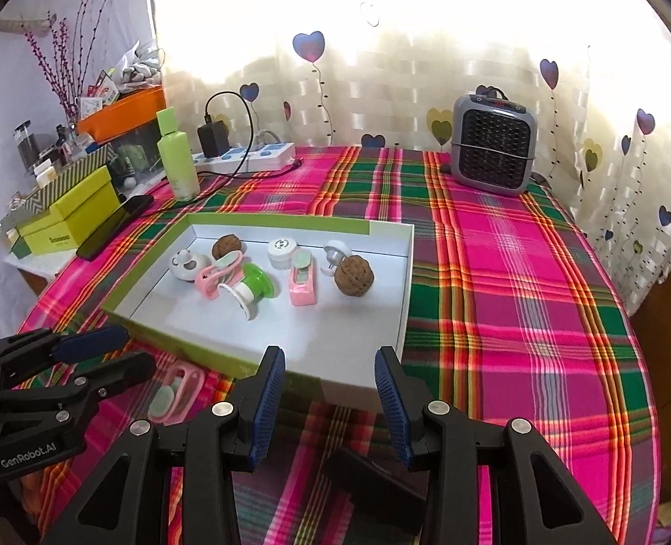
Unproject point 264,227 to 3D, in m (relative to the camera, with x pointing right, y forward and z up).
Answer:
(-0.068, 0.266, 0.044)

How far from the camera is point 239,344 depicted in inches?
7.60

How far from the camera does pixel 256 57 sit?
0.45 m

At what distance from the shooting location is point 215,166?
45.1cm

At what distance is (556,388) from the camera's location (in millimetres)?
139

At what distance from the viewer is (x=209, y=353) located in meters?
0.15

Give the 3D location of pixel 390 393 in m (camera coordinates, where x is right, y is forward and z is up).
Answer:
(0.019, 0.089, -0.041)

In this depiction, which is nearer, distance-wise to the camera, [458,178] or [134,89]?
[458,178]

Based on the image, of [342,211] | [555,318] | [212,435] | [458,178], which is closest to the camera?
[212,435]

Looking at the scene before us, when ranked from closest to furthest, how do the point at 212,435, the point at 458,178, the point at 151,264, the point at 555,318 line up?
the point at 212,435 → the point at 555,318 → the point at 151,264 → the point at 458,178

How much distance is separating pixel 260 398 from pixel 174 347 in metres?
0.12

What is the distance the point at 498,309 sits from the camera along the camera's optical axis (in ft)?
0.65

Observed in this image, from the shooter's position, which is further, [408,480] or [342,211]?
[342,211]

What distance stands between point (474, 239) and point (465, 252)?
2.9 centimetres

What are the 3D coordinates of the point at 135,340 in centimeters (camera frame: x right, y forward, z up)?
(-17.3, 19.7, -5.8)

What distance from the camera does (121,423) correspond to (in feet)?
0.46

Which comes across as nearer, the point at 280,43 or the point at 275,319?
the point at 275,319

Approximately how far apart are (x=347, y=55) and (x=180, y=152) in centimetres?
33.4

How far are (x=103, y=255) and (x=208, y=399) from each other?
0.31m

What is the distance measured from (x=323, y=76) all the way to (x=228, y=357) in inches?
19.99

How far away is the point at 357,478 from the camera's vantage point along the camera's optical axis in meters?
0.10

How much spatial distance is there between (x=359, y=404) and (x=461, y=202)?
28.0cm

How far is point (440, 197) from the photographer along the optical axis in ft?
1.09
